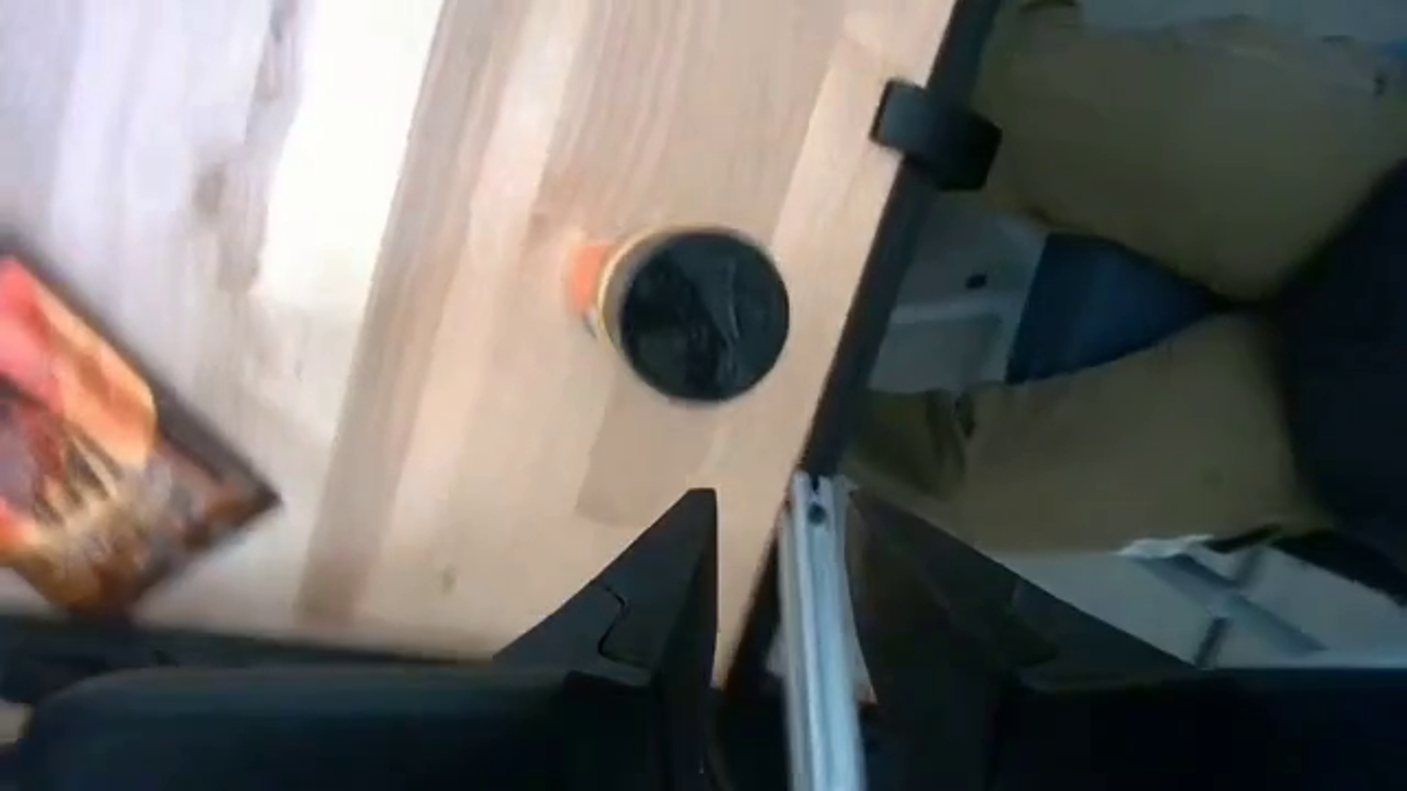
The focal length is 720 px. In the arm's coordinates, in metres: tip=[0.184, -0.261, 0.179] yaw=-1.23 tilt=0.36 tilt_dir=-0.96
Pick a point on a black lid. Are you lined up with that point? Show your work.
Black lid: pixel (706, 308)
Where the gripper would land: (577, 339)
Offset right in the picture ~ 0.014 m
Offset up in the picture ~ 0.024 m
Picture right, in the arm's axes = (cos(yaw), sin(yaw)) = (cos(-1.23), sin(-1.23)) = (0.334, -0.942)
Picture up, in the arm's axes = (-sin(yaw), cos(yaw)) = (0.942, 0.334)
Move = offset right * picture right + offset up * picture up = 0.014 * (0.334, -0.942) + 0.024 * (0.942, 0.334) = (0.027, -0.005) m
New position = tip + move = (0.184, -0.261) + (0.027, -0.005) = (0.211, -0.266) m
Length of the move = sqrt(0.027**2 + (-0.005)**2) = 0.027 m
Lined up (within 0.02 m)? 0.027 >= 0.02, so no
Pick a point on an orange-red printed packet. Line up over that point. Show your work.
Orange-red printed packet: pixel (128, 491)
Where the gripper would land: (577, 339)
Offset right in the picture ~ -0.156 m
Offset up in the picture ~ -0.043 m
Picture right, in the arm's axes = (cos(yaw), sin(yaw)) = (cos(-1.23), sin(-1.23)) = (0.334, -0.942)
Picture up, in the arm's axes = (-sin(yaw), cos(yaw)) = (0.942, 0.334)
Move = offset right * picture right + offset up * picture up = -0.156 * (0.334, -0.942) + (-0.043) * (0.942, 0.334) = (-0.093, 0.133) m
New position = tip + move = (0.184, -0.261) + (-0.093, 0.133) = (0.091, -0.128) m
Length of the move = sqrt((-0.093)**2 + 0.133**2) = 0.162 m
Lined up already (within 0.02 m)? 0.162 >= 0.02, so no
